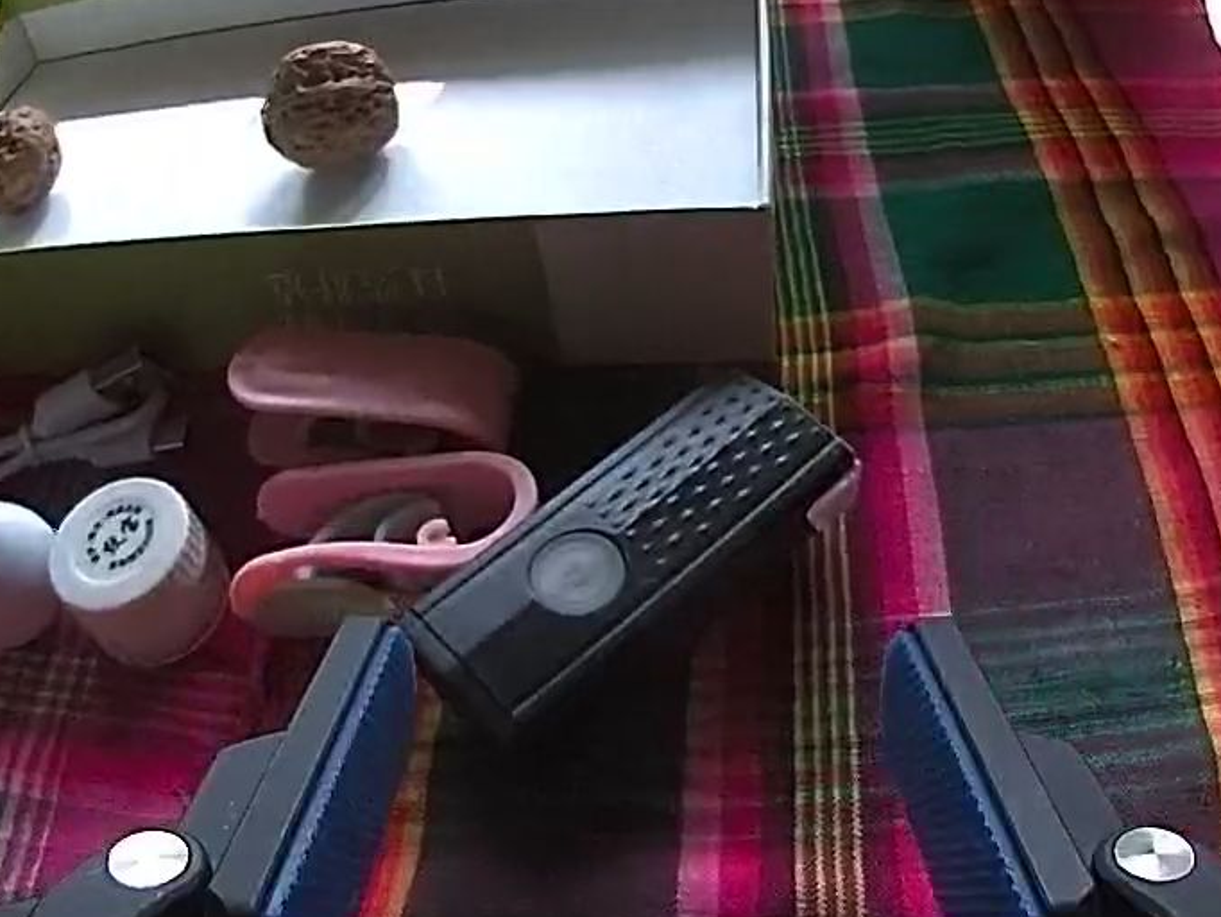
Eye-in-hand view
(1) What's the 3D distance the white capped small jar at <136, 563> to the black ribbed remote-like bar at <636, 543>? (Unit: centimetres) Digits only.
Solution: 7.9
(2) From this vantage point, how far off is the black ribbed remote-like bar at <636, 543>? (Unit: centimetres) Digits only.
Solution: 14.7
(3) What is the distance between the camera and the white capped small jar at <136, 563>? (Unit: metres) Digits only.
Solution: 0.157
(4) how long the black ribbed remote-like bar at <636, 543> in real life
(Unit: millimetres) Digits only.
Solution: 65
